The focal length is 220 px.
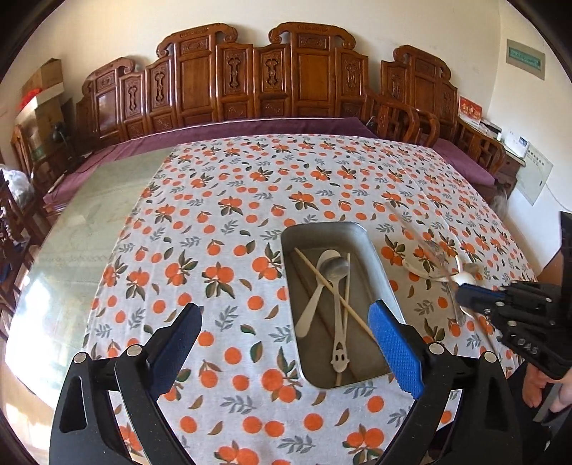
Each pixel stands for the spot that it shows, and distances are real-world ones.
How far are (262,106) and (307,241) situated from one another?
1.145 meters

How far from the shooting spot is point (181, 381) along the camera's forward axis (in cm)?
20.1

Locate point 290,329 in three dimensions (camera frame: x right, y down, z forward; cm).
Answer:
(0.5, 10.6, 25.6)

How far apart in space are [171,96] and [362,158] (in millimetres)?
1225

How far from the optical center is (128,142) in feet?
3.407

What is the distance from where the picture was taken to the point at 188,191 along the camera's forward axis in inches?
17.52

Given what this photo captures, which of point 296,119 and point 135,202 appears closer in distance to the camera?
point 135,202

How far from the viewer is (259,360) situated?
0.228 metres

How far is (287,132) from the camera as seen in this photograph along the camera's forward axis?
96.3 cm

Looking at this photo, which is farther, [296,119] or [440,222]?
[296,119]

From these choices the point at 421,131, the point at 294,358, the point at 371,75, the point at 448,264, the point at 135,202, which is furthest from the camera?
the point at 371,75

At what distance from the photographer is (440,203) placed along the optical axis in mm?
447

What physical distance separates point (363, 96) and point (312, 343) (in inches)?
55.56

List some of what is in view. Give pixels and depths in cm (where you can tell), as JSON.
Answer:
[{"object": "purple cushion", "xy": [250, 125], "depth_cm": 104.2}, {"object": "grey metal tray", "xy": [372, 250], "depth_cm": 27.8}, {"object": "glass-topped table", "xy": [93, 222]}, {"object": "tablecloth", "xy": [232, 215], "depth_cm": 39.2}]

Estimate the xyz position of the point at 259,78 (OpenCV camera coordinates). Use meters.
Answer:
(-0.155, -0.961, 1.013)

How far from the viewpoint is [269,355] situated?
23.3cm

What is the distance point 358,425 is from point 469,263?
35.5 centimetres

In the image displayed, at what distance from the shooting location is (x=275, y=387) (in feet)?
0.680
